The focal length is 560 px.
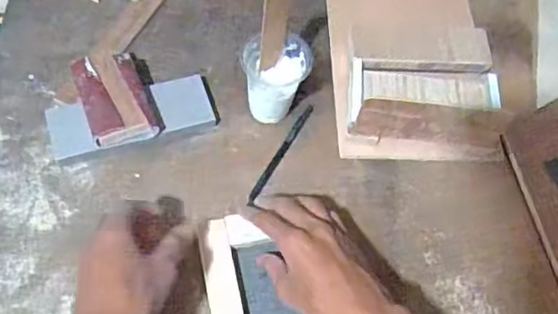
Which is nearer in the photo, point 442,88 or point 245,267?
point 245,267

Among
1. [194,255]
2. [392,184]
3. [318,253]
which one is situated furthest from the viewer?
[392,184]

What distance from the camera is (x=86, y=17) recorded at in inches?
26.91

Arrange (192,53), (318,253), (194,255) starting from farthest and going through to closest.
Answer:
1. (192,53)
2. (194,255)
3. (318,253)

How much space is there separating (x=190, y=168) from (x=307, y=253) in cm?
19.0

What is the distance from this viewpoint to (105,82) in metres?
0.59

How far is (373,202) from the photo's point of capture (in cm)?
60.3

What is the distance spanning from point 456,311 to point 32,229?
0.43 m

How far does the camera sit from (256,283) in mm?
545

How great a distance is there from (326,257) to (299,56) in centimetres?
22.7

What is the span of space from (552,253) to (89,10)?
1.961 ft

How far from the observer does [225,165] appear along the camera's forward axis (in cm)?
60.5

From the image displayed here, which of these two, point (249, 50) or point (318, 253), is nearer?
point (318, 253)

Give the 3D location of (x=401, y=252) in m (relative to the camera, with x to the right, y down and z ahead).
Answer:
(0.127, 0.098, 0.579)

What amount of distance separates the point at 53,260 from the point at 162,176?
0.439 ft

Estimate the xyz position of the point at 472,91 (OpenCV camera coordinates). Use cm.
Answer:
(21.8, -7.3, 63.2)

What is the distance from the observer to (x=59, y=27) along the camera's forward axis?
2.217 feet

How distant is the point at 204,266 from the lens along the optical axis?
0.54 meters

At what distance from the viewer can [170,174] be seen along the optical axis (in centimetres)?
59.1

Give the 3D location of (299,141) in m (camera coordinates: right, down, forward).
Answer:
(0.022, -0.018, 0.629)

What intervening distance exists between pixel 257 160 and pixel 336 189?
92 mm

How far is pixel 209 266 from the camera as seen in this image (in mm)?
536

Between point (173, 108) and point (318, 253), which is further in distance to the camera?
point (173, 108)
